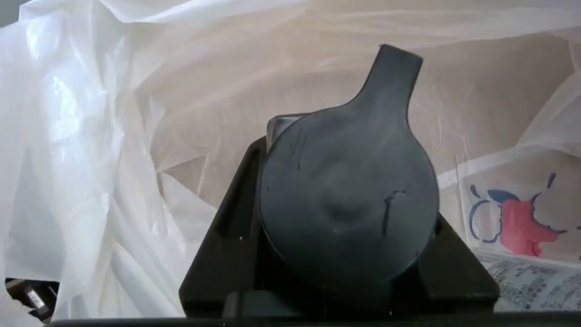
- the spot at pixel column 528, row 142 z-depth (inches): 8.2
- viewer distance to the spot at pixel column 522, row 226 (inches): 7.9
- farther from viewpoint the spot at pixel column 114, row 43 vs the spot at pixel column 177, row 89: spot at pixel column 177, row 89
